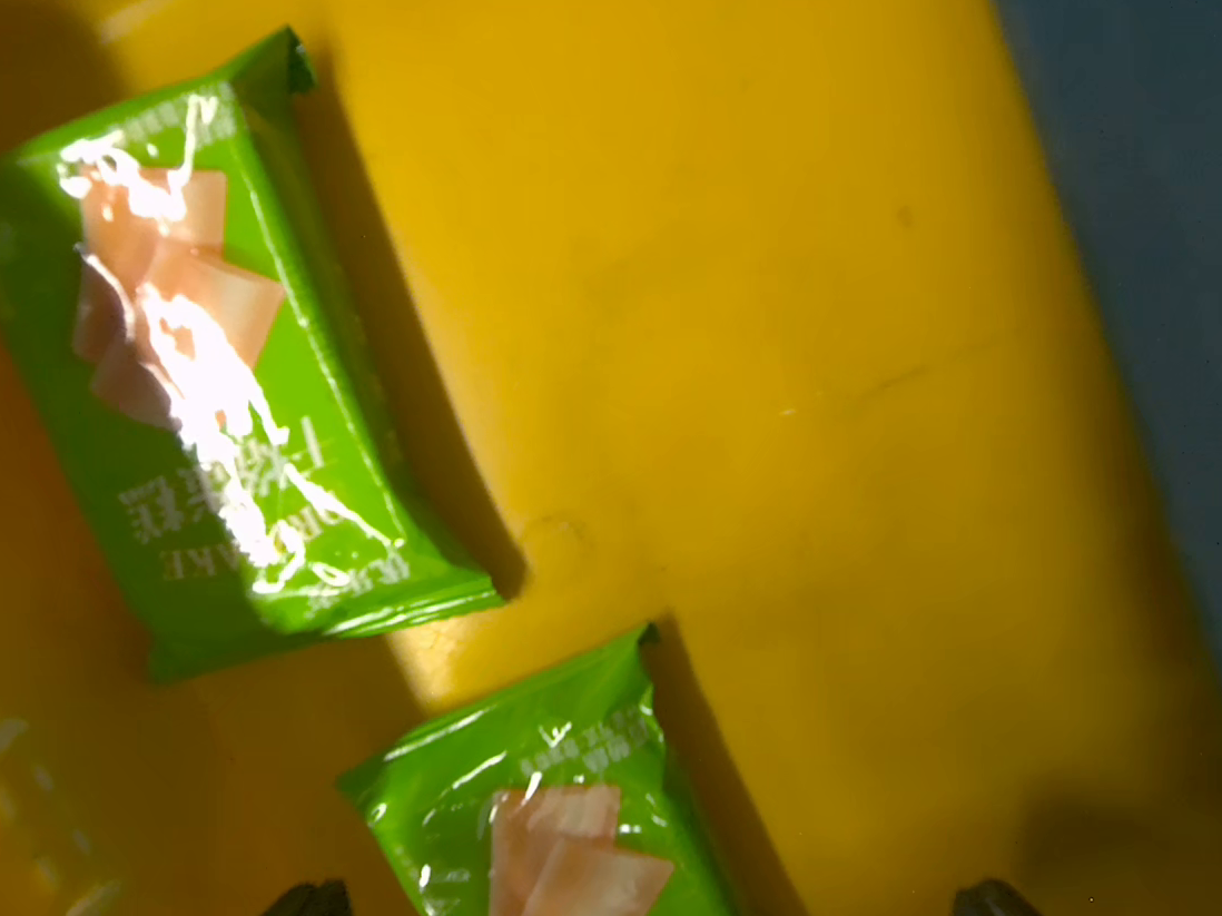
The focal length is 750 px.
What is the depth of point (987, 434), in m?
0.116
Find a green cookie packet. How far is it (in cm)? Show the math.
Position in the image: (140, 230)
Edge pixels: (51, 439), (360, 327)
Size in pixels = √((360 − 51)² + (439 − 327)²) = 329 px
Physical size ≈ 5.1 cm
Depth = focal length × physical size / size in pixels = 750 × 5.1 / 329 = 11.6 cm
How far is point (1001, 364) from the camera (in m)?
0.114
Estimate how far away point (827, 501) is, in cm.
11.8
